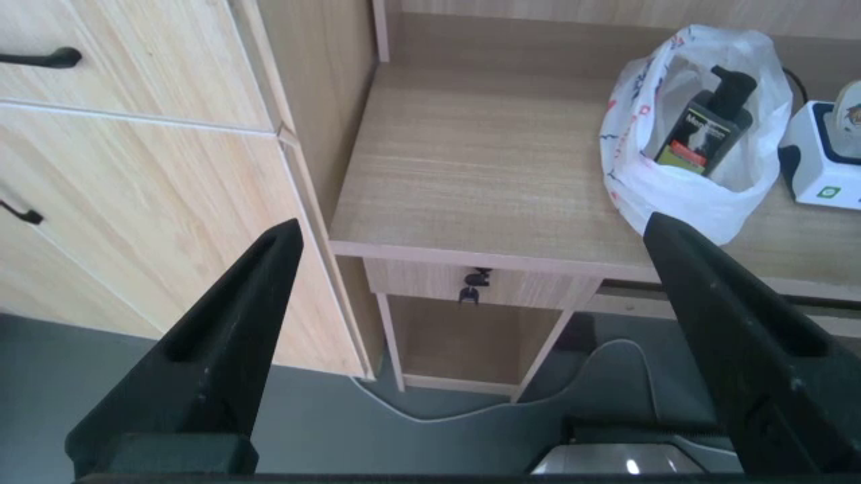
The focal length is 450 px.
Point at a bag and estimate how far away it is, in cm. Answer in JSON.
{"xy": [713, 202], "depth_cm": 40.2}
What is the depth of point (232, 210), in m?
0.52
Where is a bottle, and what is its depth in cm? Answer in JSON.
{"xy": [713, 123], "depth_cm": 44.8}
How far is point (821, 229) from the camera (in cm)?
48.3
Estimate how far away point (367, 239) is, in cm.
46.4
